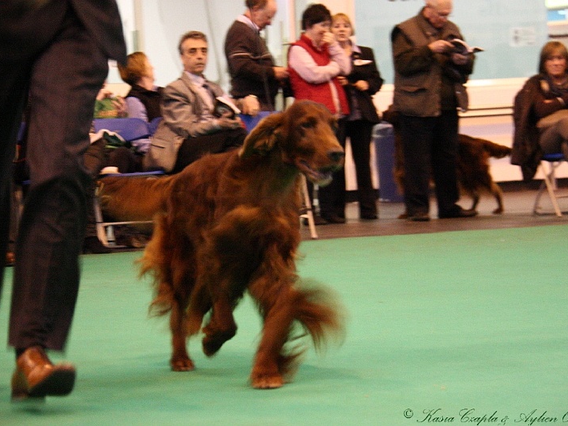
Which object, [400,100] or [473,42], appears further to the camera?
[473,42]

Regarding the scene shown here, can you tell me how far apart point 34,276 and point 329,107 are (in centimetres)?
969

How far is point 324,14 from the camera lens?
14.0 metres

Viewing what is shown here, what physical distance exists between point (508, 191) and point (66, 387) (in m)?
17.7

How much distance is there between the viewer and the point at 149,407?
4662 mm

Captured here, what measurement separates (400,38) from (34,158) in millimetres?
10455

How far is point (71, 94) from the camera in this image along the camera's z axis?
4455 mm

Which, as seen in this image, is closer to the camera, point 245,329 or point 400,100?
point 245,329

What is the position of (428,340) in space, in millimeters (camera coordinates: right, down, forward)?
(527, 467, 6145)

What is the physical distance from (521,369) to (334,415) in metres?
1.02

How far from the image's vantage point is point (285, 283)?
17.3 feet

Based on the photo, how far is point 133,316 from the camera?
7.73m

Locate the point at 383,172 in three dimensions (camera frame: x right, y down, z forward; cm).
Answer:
(117, -48, 1983)

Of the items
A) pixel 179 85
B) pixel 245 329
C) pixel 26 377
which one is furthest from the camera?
pixel 179 85

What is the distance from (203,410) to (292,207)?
109 centimetres

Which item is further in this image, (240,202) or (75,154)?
(240,202)

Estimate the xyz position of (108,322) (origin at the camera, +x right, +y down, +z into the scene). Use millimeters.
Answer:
(-781, 487, 7486)

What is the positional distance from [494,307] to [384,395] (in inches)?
106

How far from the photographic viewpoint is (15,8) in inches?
174

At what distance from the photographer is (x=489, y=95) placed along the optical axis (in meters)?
21.3

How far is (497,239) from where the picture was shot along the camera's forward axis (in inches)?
483

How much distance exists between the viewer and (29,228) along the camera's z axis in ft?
14.7

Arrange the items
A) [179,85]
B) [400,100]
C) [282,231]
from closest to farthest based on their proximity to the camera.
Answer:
[282,231] < [179,85] < [400,100]
